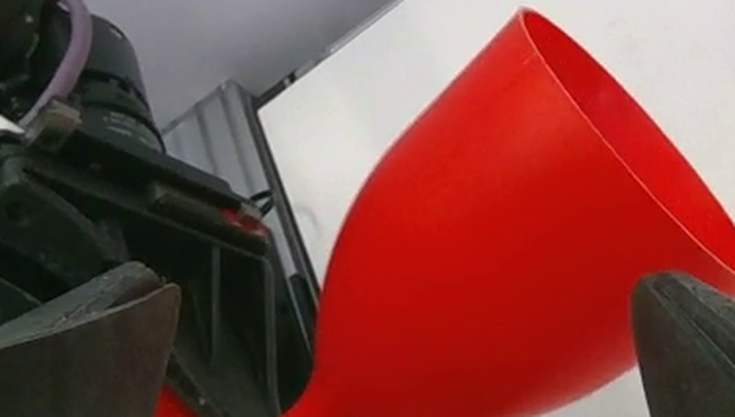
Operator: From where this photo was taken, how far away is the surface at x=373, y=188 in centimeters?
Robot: Approx. 20.7 cm
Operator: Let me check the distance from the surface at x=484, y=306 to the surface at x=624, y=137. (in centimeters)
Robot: Approx. 7.5 cm
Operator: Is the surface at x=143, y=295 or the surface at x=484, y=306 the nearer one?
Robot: The surface at x=143, y=295
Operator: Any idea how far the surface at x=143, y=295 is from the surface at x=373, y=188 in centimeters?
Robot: Approx. 8.2 cm
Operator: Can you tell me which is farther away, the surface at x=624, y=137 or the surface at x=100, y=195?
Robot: The surface at x=100, y=195
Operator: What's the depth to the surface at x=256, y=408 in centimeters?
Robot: Approx. 27.8 cm
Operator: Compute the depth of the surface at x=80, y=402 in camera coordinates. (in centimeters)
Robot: Approx. 11.3 cm
